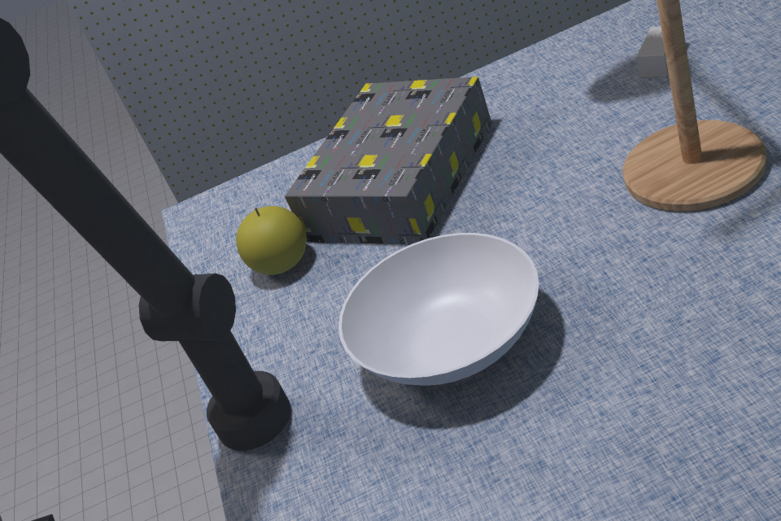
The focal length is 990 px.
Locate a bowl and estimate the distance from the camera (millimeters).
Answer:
(439, 308), 950 millimeters

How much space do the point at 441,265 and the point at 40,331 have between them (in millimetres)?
2197

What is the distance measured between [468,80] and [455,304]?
0.32m

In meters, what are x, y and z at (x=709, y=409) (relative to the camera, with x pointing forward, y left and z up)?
(0.769, -0.247, -0.115)

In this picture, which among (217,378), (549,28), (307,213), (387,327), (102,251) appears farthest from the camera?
(549,28)

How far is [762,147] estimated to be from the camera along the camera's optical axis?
3.175 feet

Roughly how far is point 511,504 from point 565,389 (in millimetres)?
119

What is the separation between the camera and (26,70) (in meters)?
0.63

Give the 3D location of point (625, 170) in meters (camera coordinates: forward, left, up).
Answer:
(1.008, -0.238, 0.091)

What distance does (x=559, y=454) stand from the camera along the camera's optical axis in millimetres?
781

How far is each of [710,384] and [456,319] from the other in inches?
9.60

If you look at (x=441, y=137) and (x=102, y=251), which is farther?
(x=441, y=137)

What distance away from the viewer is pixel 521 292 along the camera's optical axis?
2.957 feet

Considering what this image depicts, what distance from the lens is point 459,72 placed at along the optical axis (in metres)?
1.58

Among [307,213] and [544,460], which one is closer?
[544,460]

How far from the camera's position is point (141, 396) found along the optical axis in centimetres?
250.7

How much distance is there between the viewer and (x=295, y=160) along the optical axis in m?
1.26

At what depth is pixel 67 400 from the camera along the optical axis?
2.59 meters
